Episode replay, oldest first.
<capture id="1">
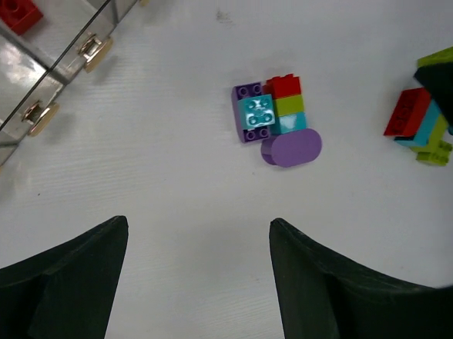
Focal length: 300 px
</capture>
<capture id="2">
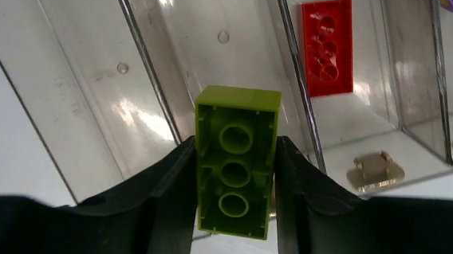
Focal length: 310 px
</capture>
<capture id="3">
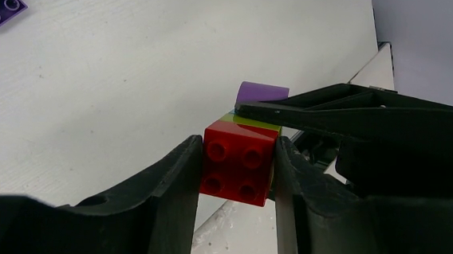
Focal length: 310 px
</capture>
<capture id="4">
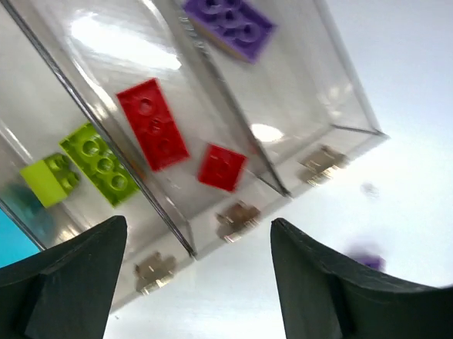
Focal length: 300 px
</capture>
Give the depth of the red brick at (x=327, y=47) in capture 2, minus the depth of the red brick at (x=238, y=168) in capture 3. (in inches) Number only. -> 2.6
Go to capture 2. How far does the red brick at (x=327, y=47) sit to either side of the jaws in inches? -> right 2.3
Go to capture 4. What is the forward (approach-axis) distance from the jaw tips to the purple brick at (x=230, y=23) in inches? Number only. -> 5.2
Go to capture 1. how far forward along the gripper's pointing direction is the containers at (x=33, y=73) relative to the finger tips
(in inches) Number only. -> 7.6
